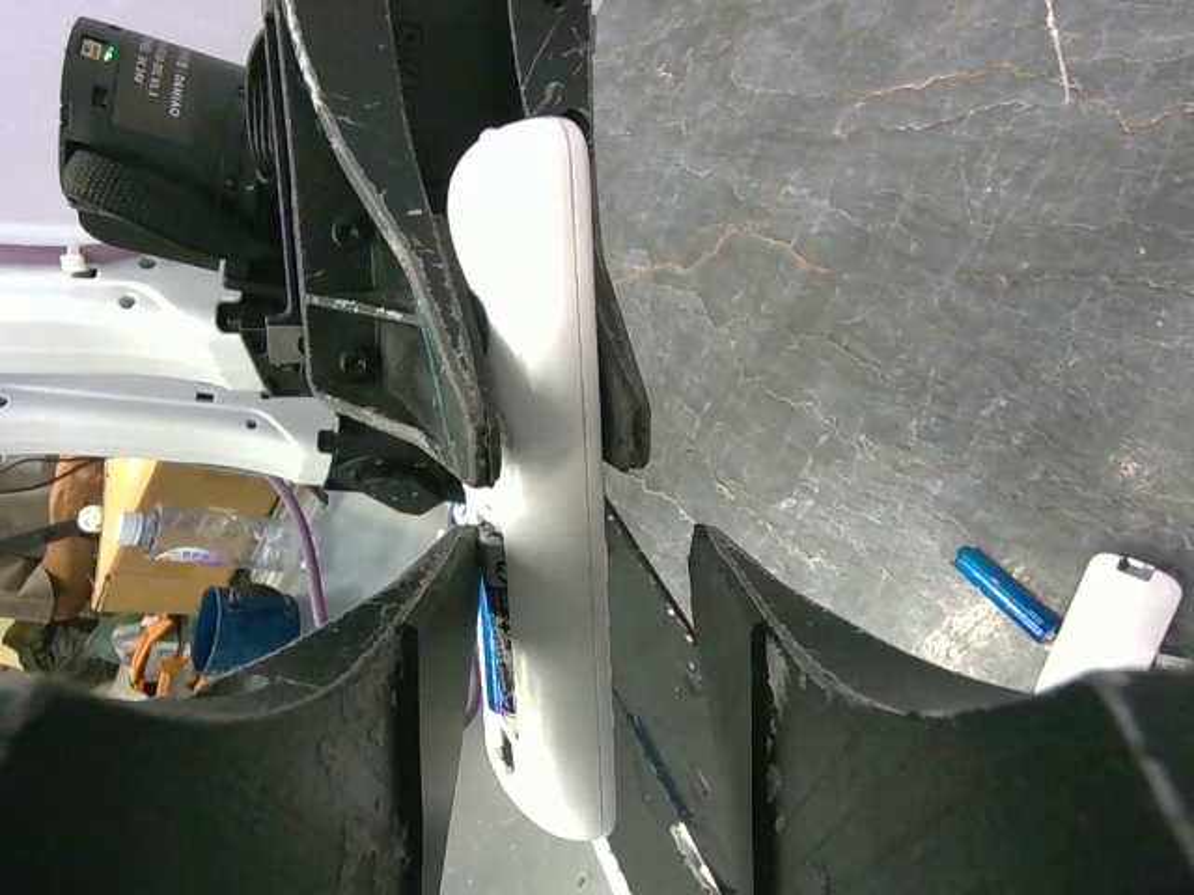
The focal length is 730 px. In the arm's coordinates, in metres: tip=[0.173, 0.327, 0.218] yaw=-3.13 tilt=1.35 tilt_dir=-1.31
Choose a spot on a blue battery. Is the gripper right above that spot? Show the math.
Blue battery: at (1000, 588)
Going straight down, the gripper lands at: (582, 537)
Gap right in the picture ≈ 0.013 m
Gap up in the picture ≈ 0.008 m (as if seen from straight overhead; perspective puts the point's pixel below the landing spot)
Picture right, in the arm's axes = (cos(yaw), sin(yaw)) = (cos(-3.13), sin(-3.13)) = (-1.000, -0.012)
Picture up, in the arm's axes = (-sin(yaw), cos(yaw)) = (0.012, -1.000)
Move = gap right × picture right + gap up × picture up = 0.013 × (-1.000, -0.012) + 0.008 × (0.012, -1.000) = (-0.013, -0.008) m
Target = tip + move = (0.173, 0.327) + (-0.013, -0.008) = (0.160, 0.319) m
Length of the move = √((-0.013)² + (-0.008)²) = 0.015 m
Lined up (within 0.02 m)? 0.015 < 0.02, so yes
